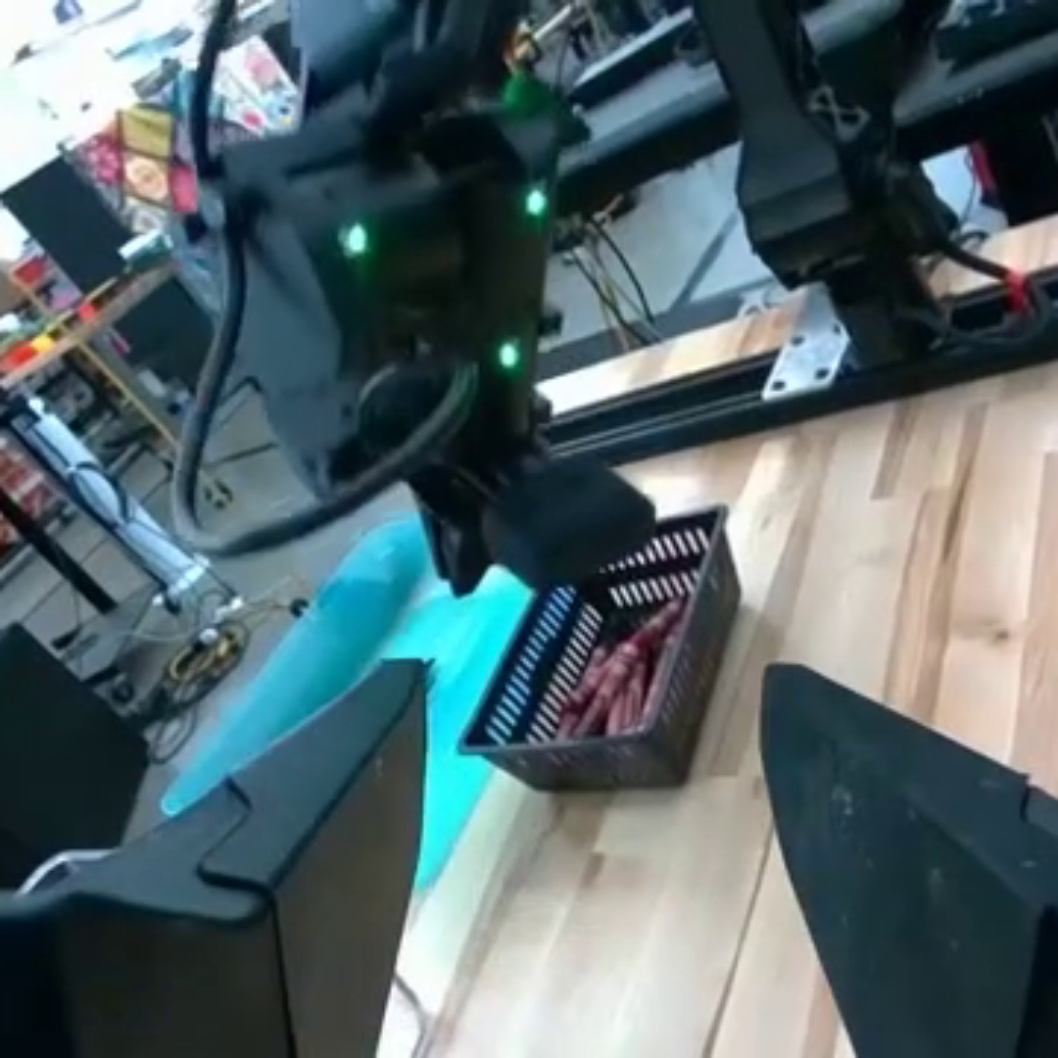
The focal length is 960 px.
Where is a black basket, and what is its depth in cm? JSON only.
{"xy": [689, 533], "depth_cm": 51.2}
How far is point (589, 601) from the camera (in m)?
0.555
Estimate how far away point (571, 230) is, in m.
1.130
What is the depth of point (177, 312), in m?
4.666
